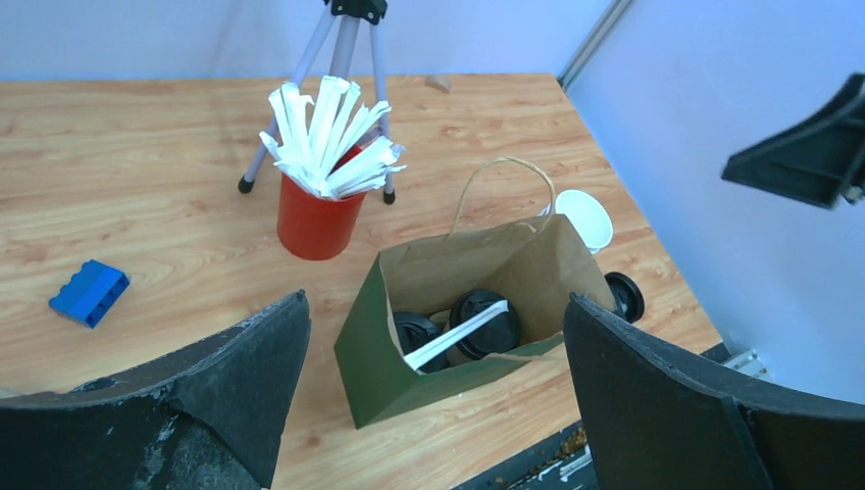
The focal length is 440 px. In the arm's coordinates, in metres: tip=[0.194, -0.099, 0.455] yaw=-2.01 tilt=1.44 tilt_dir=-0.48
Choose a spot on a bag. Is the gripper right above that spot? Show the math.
Bag: at (523, 259)
Where the gripper would land: (313, 451)
Offset right in the picture ~ 0.191 m
Offset up in the picture ~ 0.193 m
Picture right, in the arm's axes = (cos(yaw), sin(yaw)) = (cos(-2.01), sin(-2.01)) = (-0.425, -0.905)
Picture up, in the arm's axes = (-sin(yaw), cos(yaw)) = (0.905, -0.425)
Move = offset right * picture right + offset up * picture up = 0.191 * (-0.425, -0.905) + 0.193 * (0.905, -0.425) = (0.093, -0.255) m
Target = tip + move = (0.194, -0.099) + (0.093, -0.255) = (0.287, -0.354) m
Distance to move = sqrt(0.093**2 + (-0.255)**2) = 0.271 m
Lined up (within 0.02 m)? 0.271 >= 0.02, so no
